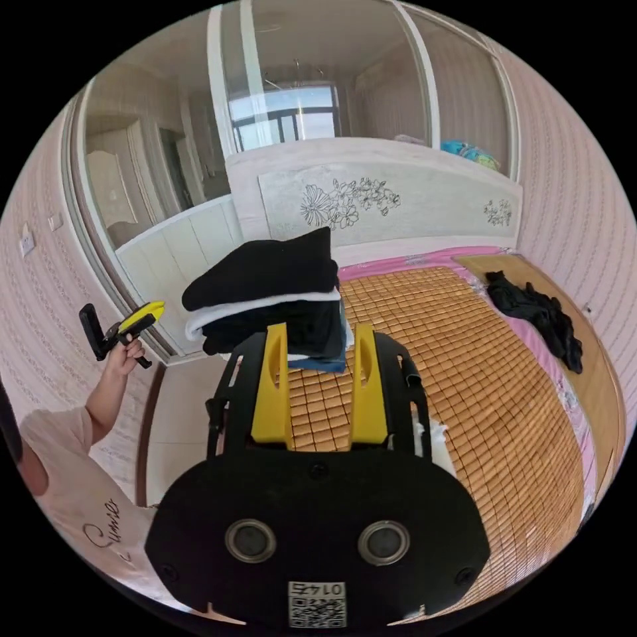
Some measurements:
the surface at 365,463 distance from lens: 4.5 cm
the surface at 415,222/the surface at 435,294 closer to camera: the surface at 435,294
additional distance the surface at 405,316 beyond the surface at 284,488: 50.8 cm
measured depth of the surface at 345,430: 34.3 cm
